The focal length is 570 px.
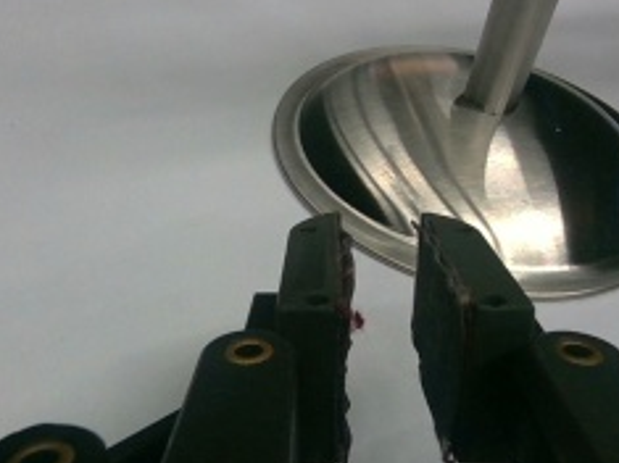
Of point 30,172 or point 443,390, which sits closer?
point 443,390

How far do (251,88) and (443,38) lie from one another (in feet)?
0.354

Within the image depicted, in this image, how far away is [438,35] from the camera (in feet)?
0.924

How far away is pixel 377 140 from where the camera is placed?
0.669 feet

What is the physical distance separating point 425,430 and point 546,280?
6.3 cm

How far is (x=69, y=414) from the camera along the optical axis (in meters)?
0.126

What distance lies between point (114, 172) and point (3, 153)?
3.7 centimetres

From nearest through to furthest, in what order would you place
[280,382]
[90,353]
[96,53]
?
1. [280,382]
2. [90,353]
3. [96,53]

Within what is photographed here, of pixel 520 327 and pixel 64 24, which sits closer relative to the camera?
pixel 520 327

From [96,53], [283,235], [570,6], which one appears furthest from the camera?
[570,6]

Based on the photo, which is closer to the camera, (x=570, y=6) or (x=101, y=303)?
(x=101, y=303)

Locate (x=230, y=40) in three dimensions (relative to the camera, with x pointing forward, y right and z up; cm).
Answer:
(25.8, -3.5, 8.5)

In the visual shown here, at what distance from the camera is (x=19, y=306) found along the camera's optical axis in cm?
14.6

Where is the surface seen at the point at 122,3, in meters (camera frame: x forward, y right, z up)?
(0.276, -0.088, 0.108)

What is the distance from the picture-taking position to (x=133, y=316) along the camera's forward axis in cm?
14.6

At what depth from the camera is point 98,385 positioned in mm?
131

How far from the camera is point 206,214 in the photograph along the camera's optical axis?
17.6 centimetres

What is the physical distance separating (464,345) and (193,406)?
0.119ft

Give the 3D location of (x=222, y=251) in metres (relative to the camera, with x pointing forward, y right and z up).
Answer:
(0.165, -0.025, -0.006)

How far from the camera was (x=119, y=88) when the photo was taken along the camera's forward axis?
0.729 ft

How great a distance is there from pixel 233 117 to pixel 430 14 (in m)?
0.142

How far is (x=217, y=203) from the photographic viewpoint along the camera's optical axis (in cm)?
17.9
